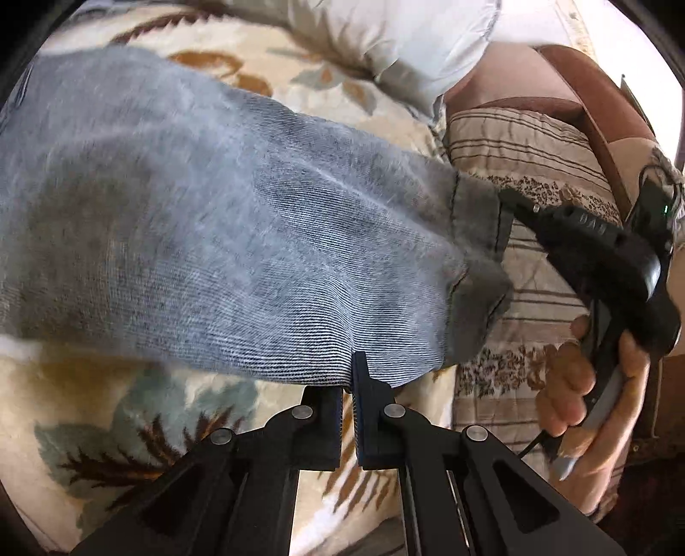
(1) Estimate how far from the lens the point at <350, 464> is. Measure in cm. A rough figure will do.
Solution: 16
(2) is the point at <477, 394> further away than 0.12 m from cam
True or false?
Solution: true
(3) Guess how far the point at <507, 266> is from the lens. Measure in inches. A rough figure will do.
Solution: 12
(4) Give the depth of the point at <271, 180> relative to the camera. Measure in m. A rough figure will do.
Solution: 0.12
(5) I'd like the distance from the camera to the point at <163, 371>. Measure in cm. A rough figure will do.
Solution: 11
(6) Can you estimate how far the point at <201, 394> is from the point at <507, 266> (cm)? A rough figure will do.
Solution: 35
